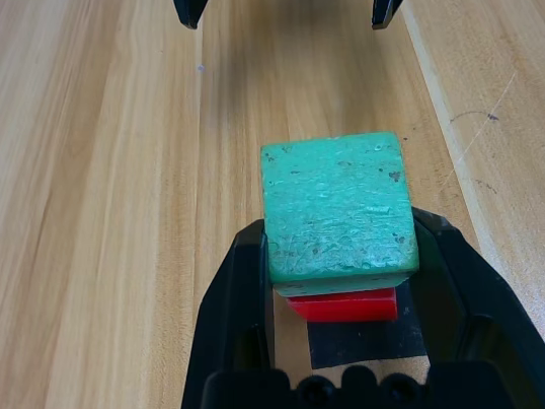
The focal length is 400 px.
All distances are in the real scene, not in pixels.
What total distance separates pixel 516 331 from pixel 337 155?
0.059 m

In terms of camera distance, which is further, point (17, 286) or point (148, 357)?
point (17, 286)

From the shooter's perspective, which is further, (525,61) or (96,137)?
(96,137)

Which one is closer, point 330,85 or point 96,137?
point 330,85

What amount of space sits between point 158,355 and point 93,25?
282mm

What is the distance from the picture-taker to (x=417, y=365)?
15.7 centimetres

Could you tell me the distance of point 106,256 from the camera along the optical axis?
229mm

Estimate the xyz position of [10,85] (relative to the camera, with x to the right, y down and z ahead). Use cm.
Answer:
(-21.6, -9.8, 33.6)

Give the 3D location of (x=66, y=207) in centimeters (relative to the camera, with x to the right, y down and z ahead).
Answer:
(-13.0, 0.2, 25.5)

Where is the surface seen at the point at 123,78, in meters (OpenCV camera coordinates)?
(-0.109, -0.092, 0.296)

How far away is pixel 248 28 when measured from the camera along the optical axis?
0.280 metres

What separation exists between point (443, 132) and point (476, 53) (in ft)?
0.179

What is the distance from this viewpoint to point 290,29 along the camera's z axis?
267 mm

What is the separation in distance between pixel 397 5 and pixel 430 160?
0.085m

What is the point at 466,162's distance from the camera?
0.623ft

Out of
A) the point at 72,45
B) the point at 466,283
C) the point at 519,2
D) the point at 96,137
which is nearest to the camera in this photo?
the point at 466,283

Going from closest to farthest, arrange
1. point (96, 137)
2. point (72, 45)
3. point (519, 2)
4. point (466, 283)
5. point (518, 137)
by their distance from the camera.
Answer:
1. point (466, 283)
2. point (518, 137)
3. point (519, 2)
4. point (96, 137)
5. point (72, 45)

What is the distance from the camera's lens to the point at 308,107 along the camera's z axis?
0.770 feet

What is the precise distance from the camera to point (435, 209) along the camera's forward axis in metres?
0.184

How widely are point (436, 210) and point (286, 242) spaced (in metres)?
0.108

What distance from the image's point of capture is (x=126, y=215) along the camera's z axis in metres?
0.238

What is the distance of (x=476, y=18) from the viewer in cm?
22.5
